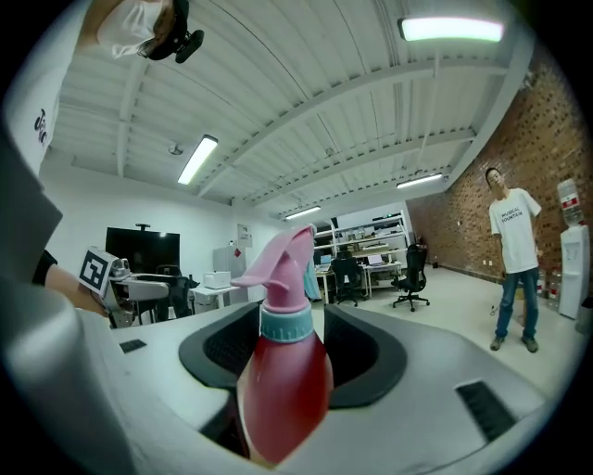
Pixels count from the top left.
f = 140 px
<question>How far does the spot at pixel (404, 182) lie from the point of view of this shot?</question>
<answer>About 8.4 feet.</answer>
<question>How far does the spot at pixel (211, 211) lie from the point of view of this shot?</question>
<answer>About 9.8 feet.</answer>
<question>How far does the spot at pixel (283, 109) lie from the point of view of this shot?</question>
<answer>About 4.6 feet.</answer>
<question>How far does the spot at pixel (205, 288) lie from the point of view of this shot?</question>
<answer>About 6.4 feet.</answer>
